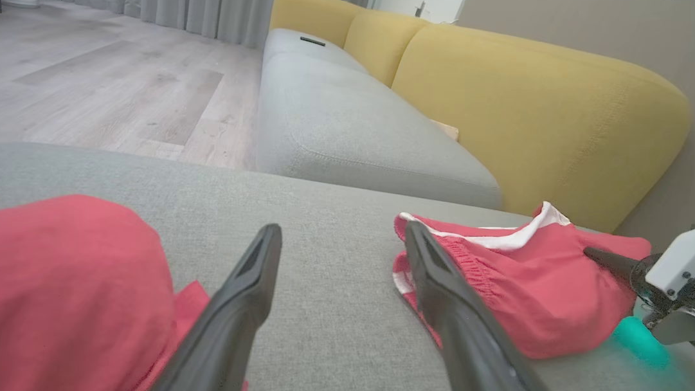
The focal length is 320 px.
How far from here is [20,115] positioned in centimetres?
99.4

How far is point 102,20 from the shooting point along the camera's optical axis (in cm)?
251.8

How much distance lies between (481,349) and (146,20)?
13.023 ft

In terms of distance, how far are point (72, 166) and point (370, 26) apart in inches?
85.40

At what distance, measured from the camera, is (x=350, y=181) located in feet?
2.054

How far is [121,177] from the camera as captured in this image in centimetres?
30.6

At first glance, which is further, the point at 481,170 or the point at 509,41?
the point at 509,41

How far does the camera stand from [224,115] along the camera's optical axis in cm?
149.5

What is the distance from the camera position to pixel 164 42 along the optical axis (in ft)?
8.020

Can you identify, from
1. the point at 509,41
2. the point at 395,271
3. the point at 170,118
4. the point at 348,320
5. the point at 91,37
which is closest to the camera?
the point at 348,320

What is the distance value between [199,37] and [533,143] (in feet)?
10.678

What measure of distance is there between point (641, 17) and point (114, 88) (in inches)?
77.87

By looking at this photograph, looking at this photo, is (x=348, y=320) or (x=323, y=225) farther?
(x=323, y=225)

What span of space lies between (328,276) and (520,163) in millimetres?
726

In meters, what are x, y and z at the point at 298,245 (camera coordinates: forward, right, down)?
(0.279, -0.043, 0.045)

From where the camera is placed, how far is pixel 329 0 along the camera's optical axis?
257.9cm

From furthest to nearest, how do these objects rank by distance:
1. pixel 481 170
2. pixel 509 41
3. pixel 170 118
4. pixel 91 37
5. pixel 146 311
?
pixel 91 37 > pixel 170 118 > pixel 509 41 > pixel 481 170 > pixel 146 311

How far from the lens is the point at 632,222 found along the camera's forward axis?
811 millimetres

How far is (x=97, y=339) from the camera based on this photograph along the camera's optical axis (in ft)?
0.353

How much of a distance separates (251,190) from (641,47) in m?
1.142

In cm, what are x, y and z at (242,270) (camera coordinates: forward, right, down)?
(8.5, -2.9, 2.1)

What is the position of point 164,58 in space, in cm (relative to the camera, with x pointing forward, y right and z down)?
(206.3, -121.8, -91.5)
